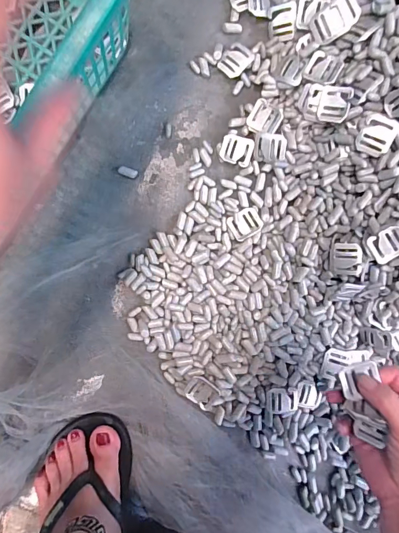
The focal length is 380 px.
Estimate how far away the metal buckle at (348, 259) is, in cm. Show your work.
Endpoints: (346, 243), (346, 276)
True size ≈ 3.5 cm
Apparent size = 276 - 243 = 33 px
Distance = focal length * true size / apparent size = 380 * 3.5 / 33 = 40.3 cm
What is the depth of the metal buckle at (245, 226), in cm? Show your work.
Endpoints: (230, 232), (259, 215)
True size ≈ 3.7 cm
Apparent size = sqrt((259 - 230)^2 + (232 - 215)^2) = 34 px
Distance = focal length * true size / apparent size = 380 * 3.7 / 34 = 41.4 cm
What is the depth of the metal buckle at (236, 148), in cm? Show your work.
Endpoints: (220, 145), (252, 155)
True size ≈ 3.6 cm
Apparent size = sqrt((252 - 220)^2 + (155 - 145)^2) = 34 px
Distance = focal length * true size / apparent size = 380 * 3.6 / 34 = 40.2 cm
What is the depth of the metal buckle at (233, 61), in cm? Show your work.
Endpoints: (248, 48), (224, 75)
True size ≈ 3.9 cm
Apparent size = sqrt((248 - 224)^2 + (75 - 48)^2) = 36 px
Distance = focal length * true size / apparent size = 380 * 3.9 / 36 = 41.2 cm
